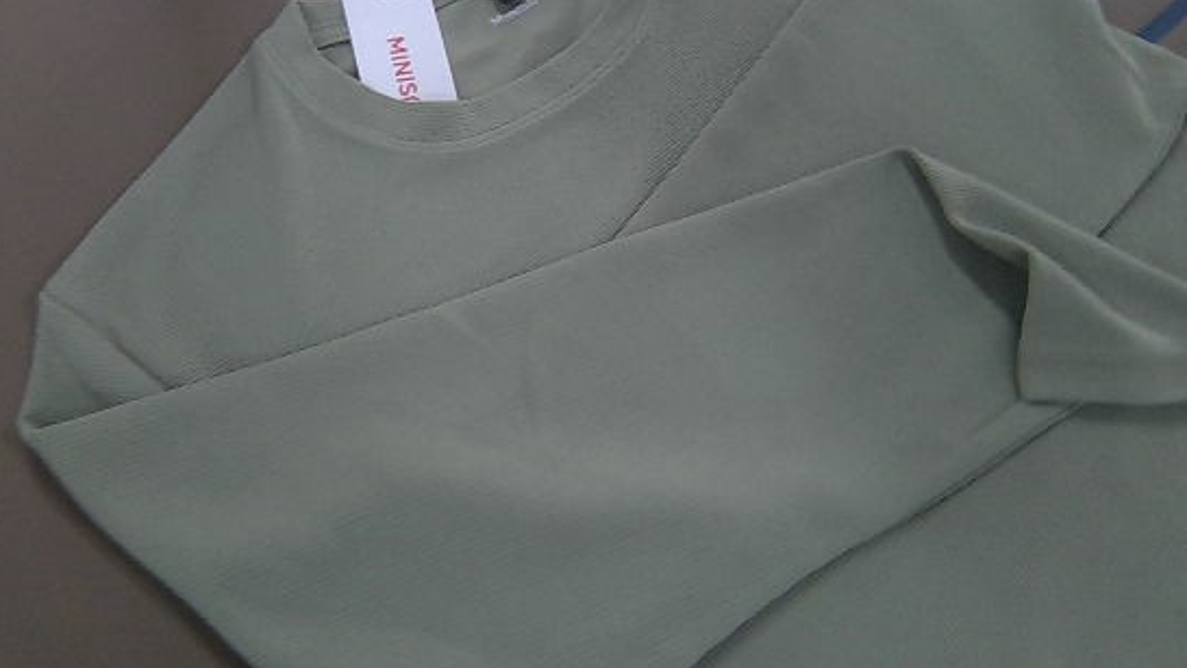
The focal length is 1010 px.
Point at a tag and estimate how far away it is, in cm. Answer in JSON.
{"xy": [396, 38], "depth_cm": 45.9}
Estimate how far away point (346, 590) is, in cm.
36.4
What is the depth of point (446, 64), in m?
0.46
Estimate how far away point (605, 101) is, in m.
0.46
